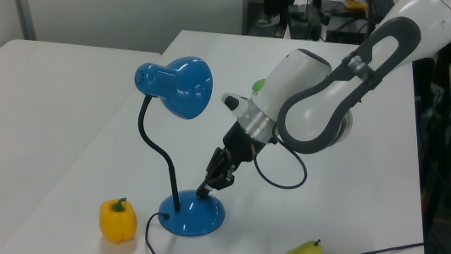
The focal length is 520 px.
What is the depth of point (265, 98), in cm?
94.4
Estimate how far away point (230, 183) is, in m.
0.993
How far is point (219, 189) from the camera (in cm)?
102.8
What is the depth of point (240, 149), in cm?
98.4
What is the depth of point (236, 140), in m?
0.984
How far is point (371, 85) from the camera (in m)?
0.797
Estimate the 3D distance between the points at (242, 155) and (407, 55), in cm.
33.7
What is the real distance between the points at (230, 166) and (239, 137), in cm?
5.9
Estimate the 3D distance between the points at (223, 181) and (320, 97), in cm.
26.0
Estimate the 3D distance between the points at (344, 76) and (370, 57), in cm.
4.6
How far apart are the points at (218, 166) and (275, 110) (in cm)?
16.2
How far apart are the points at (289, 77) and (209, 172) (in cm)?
25.8
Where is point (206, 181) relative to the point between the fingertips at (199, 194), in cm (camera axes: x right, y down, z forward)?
1.3, -2.9, -2.9
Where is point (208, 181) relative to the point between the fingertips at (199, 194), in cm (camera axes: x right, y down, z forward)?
1.8, -2.9, -3.4
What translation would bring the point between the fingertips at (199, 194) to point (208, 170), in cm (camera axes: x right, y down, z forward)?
1.7, -5.1, -0.5
